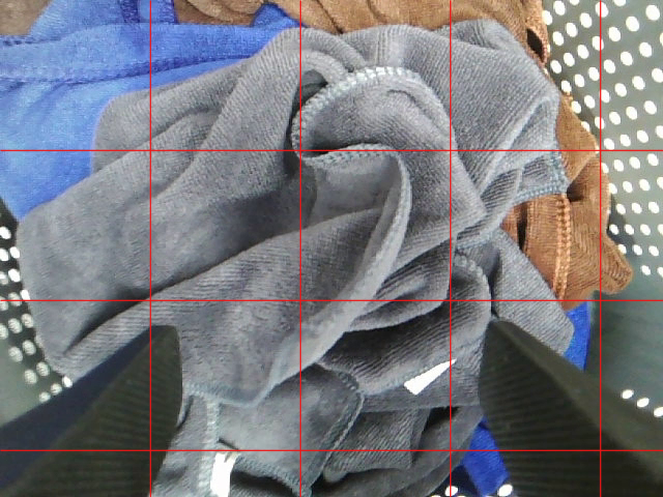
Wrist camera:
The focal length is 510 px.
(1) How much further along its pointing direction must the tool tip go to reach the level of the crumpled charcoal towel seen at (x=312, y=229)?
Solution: around 2.4 inches
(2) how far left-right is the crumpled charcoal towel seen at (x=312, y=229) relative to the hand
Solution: left: 0.2 inches
